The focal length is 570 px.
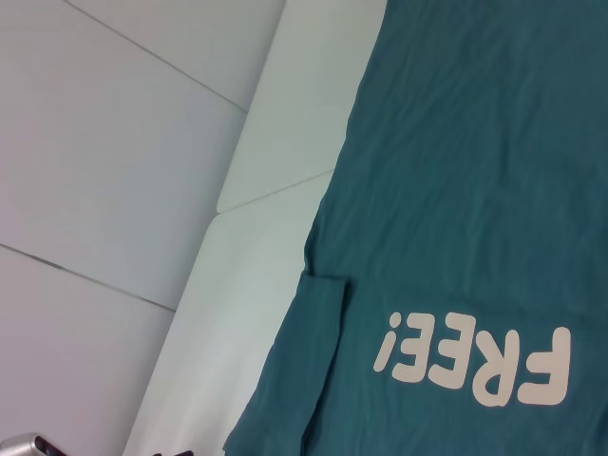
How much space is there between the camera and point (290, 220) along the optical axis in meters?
0.730

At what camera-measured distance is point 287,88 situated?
36.93 inches

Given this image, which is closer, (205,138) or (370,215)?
(370,215)

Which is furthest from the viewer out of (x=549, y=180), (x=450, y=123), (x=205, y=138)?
(x=205, y=138)

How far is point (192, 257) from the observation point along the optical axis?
1013 millimetres

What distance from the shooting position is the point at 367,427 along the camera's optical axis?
1.499ft

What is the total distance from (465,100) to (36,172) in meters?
0.663

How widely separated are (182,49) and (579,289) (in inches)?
33.53

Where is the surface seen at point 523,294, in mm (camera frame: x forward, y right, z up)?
(388, 144, -43)

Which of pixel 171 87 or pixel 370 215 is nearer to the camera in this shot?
pixel 370 215

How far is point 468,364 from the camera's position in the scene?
1.314 feet

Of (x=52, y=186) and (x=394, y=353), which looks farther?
(x=52, y=186)

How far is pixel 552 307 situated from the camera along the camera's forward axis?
366 millimetres

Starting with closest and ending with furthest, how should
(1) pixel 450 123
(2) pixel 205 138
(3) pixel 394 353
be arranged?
1. (3) pixel 394 353
2. (1) pixel 450 123
3. (2) pixel 205 138

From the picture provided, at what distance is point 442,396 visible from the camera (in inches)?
16.06

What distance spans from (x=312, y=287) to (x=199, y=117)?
0.542 m

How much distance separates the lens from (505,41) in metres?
0.520

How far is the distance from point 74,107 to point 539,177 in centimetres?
75.0

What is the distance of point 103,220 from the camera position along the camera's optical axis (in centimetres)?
93.6

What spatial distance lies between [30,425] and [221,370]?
358 millimetres

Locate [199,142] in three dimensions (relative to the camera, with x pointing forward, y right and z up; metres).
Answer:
(1.031, -0.196, 0.158)

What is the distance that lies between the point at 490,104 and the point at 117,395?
0.737 m

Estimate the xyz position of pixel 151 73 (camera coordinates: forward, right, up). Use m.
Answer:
(0.991, -0.270, 0.268)
